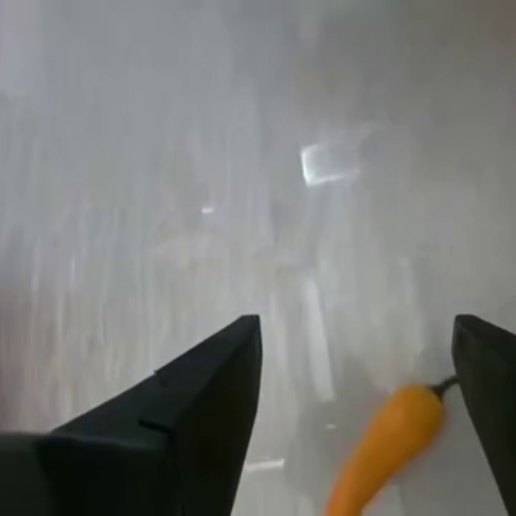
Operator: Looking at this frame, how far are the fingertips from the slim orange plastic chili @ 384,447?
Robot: approx. 0.047 m
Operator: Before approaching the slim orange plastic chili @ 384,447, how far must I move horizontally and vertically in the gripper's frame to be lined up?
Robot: right by 0.010 m and down by 0.044 m
